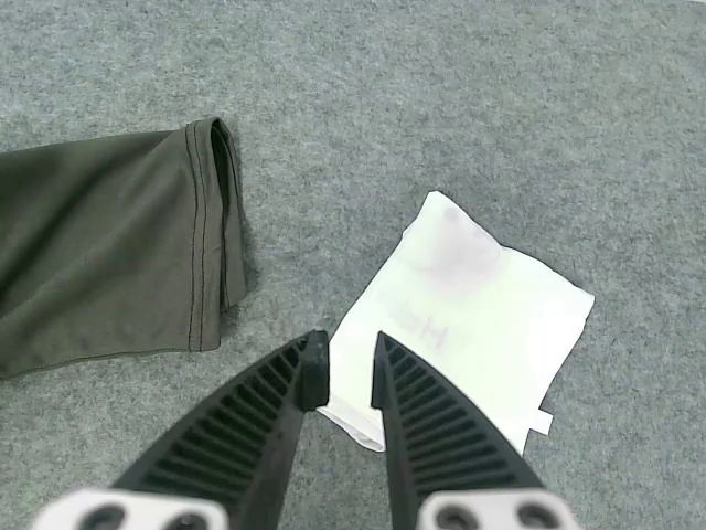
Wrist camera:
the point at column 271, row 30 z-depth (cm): 38.5
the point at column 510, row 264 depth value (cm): 36.2
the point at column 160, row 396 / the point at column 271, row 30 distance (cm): 27.9
